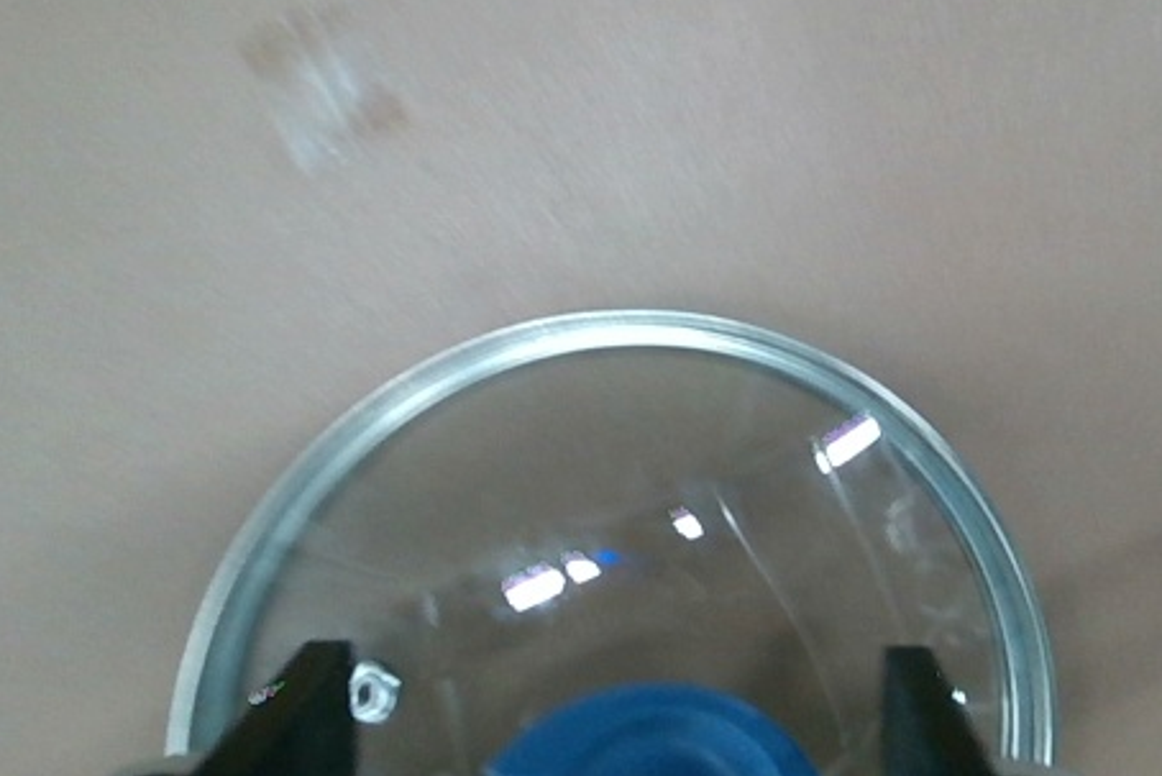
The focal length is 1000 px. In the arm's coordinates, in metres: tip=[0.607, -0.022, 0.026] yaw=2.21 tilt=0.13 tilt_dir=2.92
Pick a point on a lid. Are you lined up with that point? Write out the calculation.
Lid: at (623, 559)
Where the gripper would land: (621, 673)
Gap right in the image ≈ 0.001 m
Gap up in the image ≈ 0.010 m
Image right, in the arm's axes = (cos(yaw), sin(yaw)) = (cos(2.21), sin(2.21)) = (-0.597, 0.803)
Image up, in the arm's axes = (-sin(yaw), cos(yaw)) = (-0.803, -0.597)
Move = gap right × image right + gap up × image up = 0.001 × (-0.597, 0.803) + 0.010 × (-0.803, -0.597) = (-0.009, -0.005) m
New position = tip + move = (0.607, -0.022) + (-0.009, -0.005) = (0.598, -0.027) m
Distance to move = √((-0.009)² + (-0.005)²) = 0.010 m
Lined up (within 0.02 m)? 0.010 < 0.02, so yes
